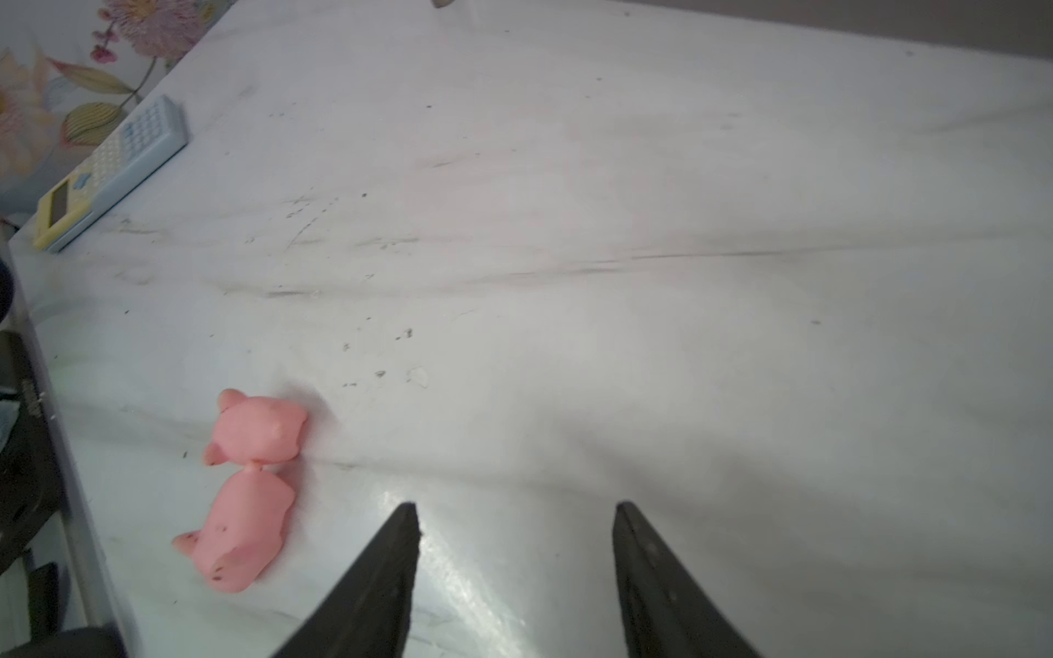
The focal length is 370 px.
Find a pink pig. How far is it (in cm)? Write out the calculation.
Location: (236, 544)
Opposite edges: (213, 503), (274, 558)
Size in the image = sqrt((274 - 213)^2 + (558 - 503)^2) = 82 px
Real size ≈ 3.5 cm
Depth = focal length * real size / size in the image = 370 * 3.5 / 82 = 15.8 cm
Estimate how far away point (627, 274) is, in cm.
16.9
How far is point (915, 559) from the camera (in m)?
0.110
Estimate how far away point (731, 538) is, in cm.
12.5
